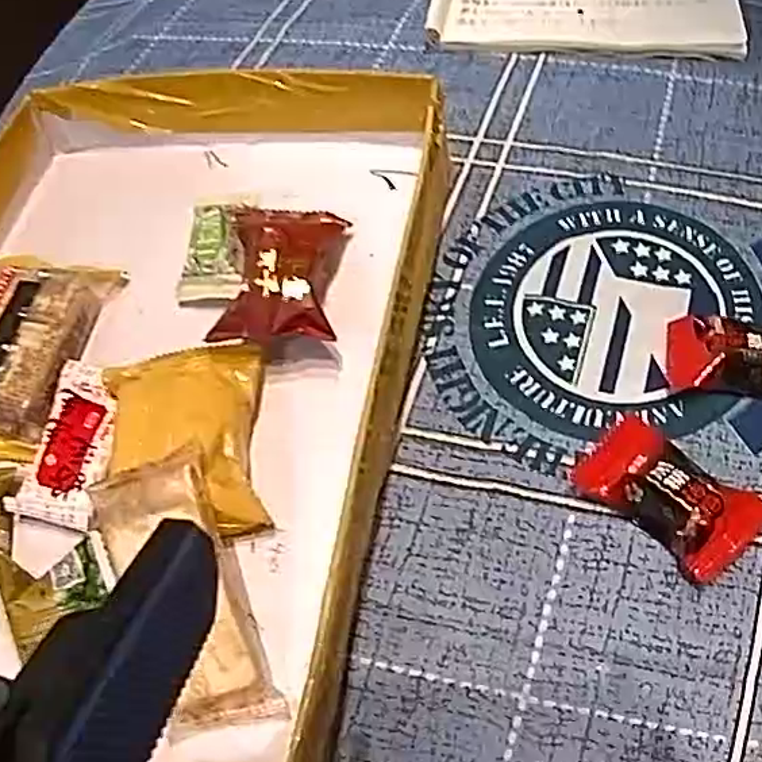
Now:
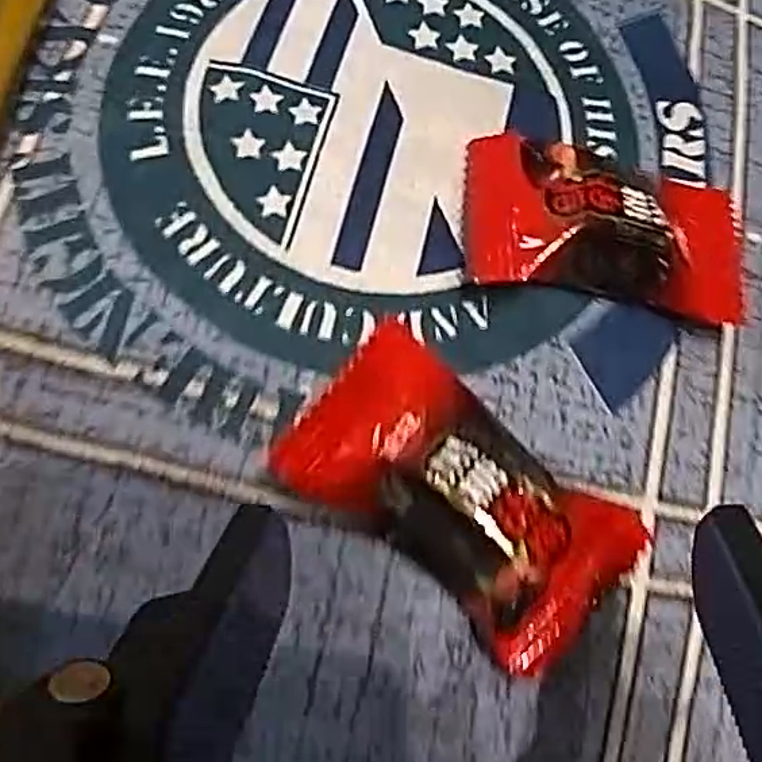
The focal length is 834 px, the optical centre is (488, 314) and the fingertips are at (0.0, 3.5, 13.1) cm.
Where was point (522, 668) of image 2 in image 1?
[705, 583]
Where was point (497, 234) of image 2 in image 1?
[683, 366]
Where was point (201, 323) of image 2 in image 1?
[533, 423]
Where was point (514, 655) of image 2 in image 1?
[695, 566]
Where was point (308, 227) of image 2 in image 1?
[585, 374]
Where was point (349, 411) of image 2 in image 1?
[610, 458]
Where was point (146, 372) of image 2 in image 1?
[506, 446]
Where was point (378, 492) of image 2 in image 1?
[626, 492]
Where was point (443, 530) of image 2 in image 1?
[660, 508]
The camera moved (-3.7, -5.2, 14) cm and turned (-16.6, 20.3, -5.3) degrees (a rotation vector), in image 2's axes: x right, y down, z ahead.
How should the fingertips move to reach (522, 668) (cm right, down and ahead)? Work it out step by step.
Match in image 1: (705, 583)
Lens distortion: large, but it mostly cancels out here
Corrected for the turn = (705, 583) rotated by (16.6, -20.3, 5.3) degrees = (387, 332)
Shift in y = 332 − 668 = -336 px
Pixels from centre = 332 − 314 = 18 px
Depth = (focal length × move down − pixels from centre × move ahead) / shift = (834 × (-5.2) − 18 × 14) / (-336) = (-4336.8 − 252) / (-336) = -4588.8 / (-336) = 13.7 cm
Right of the camera ≈ 0.6 cm
Down from the camera ≈ 6.2 cm
From the fingertips = (right, down, depth) − fingertips = (0.6, 6.2, 13.7) − (0.0, 3.5, 13.1) = (0.6, 2.7, 0.6) cm
Between the fingers? no
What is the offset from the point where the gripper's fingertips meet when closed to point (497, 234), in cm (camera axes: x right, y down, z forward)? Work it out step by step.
Match in image 1: (683, 366)
Lens distortion: small
Corrected for the turn = (683, 366) rotated by (16.6, -20.3, 5.3) degrees = (389, 124)
Shift in y = 124 − 234 = -110 px
Pixels from centre = 124 − 314 = -190 px
Depth = (focal length × move down − pixels from centre × move ahead) / shift = (834 × (-5.2) − (-190) × 14) / (-110) = (-4336.8 − (-2660)) / (-110) = -1676.8 / (-110) = 15.2 cm
Right of the camera = (x − centre x) × depth / focal length = (497 − 488) × 15.2 / 834 = 0.2 cm
Down from the camera = (y − centre y) × depth / focal length = (234 − 314) × 15.2 / 834 = -1.5 cm
From the fingertips = (right, down, depth) − fingertips = (0.2, -1.5, 15.2) − (0.0, 3.5, 13.1) = (0.2, -5.0, 2.1) cm
Between the fingers? no
